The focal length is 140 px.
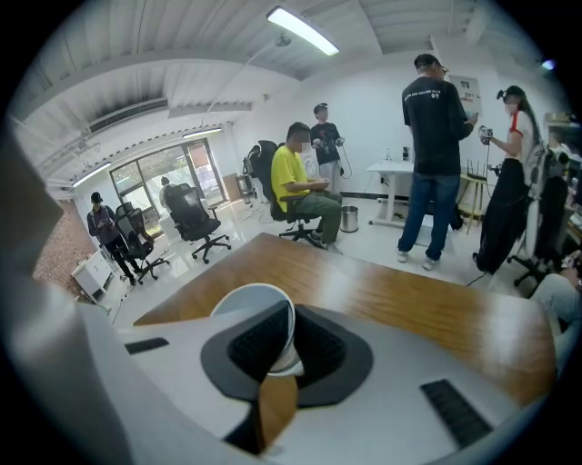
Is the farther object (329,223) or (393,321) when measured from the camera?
(329,223)

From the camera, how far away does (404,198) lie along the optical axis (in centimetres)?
203.8

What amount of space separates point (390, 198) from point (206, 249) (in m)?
2.604

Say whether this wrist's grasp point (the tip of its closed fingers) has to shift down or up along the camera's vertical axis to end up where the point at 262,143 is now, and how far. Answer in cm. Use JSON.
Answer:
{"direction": "up", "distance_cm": 90.9}

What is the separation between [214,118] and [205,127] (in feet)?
2.208

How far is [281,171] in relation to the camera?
1.128m

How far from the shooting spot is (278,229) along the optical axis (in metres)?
2.229

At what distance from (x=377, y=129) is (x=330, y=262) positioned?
2720 mm

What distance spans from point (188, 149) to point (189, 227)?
12.655ft

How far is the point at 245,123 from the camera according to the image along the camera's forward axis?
11.856ft

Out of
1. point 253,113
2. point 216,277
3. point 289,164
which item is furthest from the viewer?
point 253,113

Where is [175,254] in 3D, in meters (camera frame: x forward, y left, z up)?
(2.176, 2.205, -0.460)

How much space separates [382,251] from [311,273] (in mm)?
1336

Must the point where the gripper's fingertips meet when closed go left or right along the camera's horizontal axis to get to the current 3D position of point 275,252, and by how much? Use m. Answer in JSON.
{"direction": "left", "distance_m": 0.044}

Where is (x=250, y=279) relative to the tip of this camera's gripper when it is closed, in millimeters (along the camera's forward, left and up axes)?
(254, 103, -81)

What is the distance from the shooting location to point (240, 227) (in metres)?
2.650

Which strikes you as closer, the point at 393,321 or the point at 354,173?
the point at 393,321

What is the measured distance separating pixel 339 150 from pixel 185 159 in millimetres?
4757

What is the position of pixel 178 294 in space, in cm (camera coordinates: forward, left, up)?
(34.4, 35.8, -20.5)

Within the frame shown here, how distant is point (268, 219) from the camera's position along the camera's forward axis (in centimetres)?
269.7

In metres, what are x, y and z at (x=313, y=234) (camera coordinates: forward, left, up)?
(1.721, -0.292, -0.048)

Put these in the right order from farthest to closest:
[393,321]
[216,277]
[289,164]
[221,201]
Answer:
[221,201] > [289,164] > [216,277] > [393,321]

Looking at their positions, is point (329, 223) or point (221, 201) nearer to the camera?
point (329, 223)

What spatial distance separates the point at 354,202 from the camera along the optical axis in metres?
2.528

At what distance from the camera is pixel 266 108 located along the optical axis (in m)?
2.900

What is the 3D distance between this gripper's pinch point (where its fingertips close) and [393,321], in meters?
0.230

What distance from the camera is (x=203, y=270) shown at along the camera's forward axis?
164.0 centimetres
